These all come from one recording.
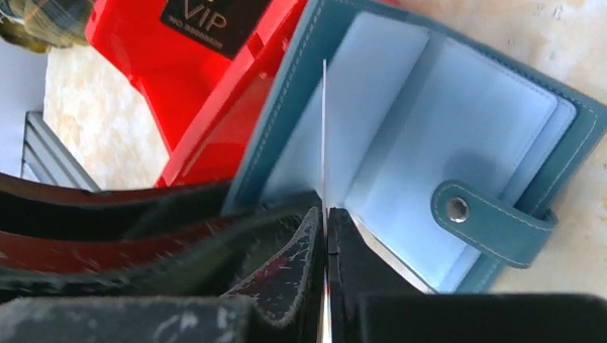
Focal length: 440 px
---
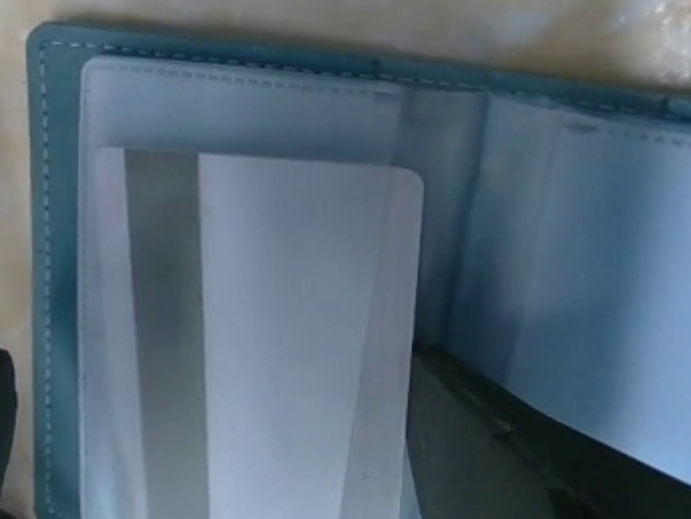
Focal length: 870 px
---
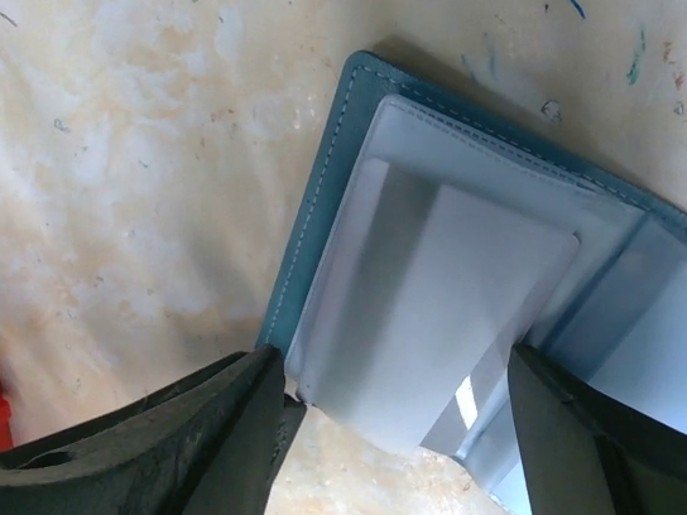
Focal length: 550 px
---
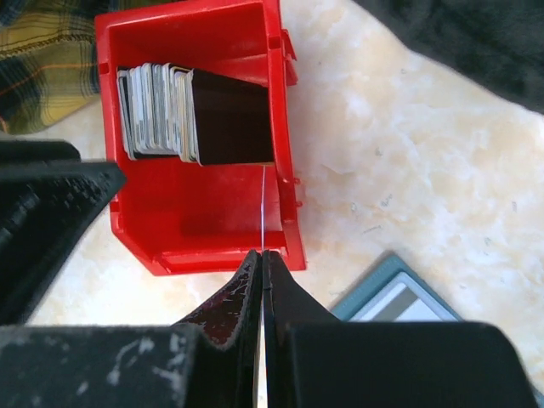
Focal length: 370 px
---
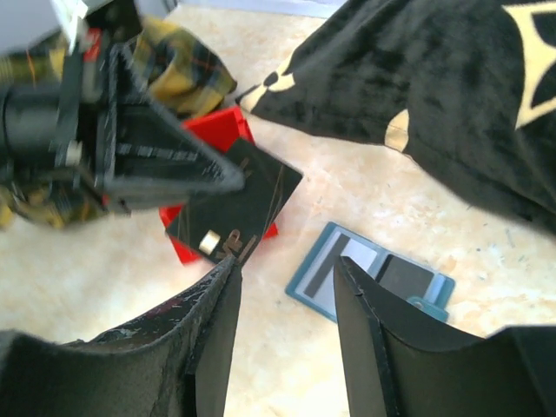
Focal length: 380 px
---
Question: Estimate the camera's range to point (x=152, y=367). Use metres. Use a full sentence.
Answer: The camera depth at point (x=152, y=367) is 0.055 meters.

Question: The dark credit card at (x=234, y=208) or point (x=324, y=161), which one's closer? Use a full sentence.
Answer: Of point (x=324, y=161) and the dark credit card at (x=234, y=208), the shallower in depth is the dark credit card at (x=234, y=208).

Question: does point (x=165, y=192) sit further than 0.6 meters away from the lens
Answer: No.

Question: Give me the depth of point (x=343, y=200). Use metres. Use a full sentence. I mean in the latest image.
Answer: The camera is separated from point (x=343, y=200) by 0.483 meters.

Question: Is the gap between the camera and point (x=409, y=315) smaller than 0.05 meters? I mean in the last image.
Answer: No.

